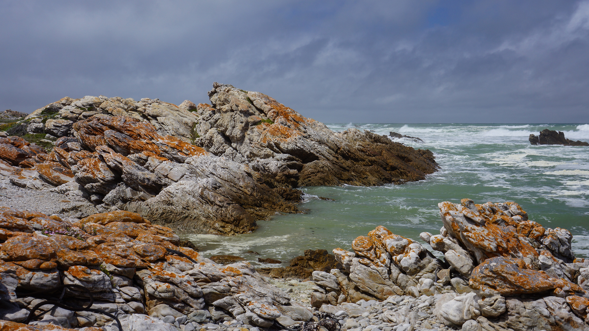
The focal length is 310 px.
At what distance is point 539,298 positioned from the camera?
18.7 ft

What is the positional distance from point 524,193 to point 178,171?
74.7 feet

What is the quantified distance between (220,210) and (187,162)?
4.44 m

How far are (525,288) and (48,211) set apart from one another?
19.2m

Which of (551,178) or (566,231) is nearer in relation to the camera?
(566,231)

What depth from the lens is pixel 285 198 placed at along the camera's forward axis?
2036 cm

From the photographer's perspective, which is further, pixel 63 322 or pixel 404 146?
pixel 404 146

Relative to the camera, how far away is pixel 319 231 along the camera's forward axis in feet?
47.3

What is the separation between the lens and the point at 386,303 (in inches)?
281

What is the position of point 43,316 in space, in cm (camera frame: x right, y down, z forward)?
(-359, 216, 443)

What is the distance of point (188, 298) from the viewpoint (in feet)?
20.1

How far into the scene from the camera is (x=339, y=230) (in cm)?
1457

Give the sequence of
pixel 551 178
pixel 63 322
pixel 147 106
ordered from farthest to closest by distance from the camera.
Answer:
pixel 147 106 → pixel 551 178 → pixel 63 322

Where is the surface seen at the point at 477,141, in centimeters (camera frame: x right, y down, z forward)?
(3421, -444, 5791)

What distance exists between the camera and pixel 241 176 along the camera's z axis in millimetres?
18625

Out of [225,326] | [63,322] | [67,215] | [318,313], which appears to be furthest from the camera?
[67,215]

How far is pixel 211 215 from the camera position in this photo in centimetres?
1547

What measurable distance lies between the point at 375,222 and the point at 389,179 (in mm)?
11882

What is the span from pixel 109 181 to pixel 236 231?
834 centimetres

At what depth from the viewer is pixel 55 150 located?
2211cm

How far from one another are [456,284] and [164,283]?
6.31 m

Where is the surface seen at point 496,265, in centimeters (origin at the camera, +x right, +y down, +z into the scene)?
(386, 191, 592)

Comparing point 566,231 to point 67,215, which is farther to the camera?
point 67,215
